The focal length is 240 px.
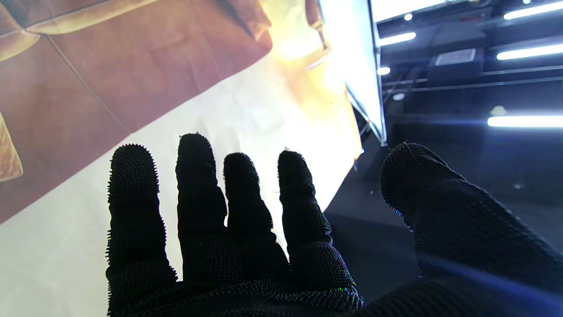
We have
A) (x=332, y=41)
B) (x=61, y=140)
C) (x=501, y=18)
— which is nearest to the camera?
(x=61, y=140)

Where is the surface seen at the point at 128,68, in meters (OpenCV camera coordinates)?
(-0.390, -0.246, 0.647)

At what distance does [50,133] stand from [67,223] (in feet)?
0.73

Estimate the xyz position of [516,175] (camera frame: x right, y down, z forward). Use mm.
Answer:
(2572, 158, 2496)

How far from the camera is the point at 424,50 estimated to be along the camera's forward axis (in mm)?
3845

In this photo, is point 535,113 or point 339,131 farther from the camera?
point 535,113

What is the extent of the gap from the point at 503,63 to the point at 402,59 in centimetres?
138.6

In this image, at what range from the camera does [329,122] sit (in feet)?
4.08

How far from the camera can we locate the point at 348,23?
1260 millimetres

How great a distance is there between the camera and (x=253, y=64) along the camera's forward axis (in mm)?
897

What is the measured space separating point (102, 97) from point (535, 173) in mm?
3596

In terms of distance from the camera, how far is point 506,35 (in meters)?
3.07

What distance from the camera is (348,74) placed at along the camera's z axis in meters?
1.45

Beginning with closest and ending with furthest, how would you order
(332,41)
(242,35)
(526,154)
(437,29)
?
(242,35)
(332,41)
(526,154)
(437,29)

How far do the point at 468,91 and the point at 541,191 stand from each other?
63.70 inches

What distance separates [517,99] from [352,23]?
117.89 inches

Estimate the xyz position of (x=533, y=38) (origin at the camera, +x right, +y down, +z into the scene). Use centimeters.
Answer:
(320.6, -148.7, 288.3)

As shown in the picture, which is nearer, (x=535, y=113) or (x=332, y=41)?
(x=332, y=41)

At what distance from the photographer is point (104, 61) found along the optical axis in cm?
60.8

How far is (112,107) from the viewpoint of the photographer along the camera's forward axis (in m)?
0.64

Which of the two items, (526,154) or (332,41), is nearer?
(332,41)

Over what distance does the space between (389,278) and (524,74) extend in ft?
9.88

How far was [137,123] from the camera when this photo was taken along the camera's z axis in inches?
27.06
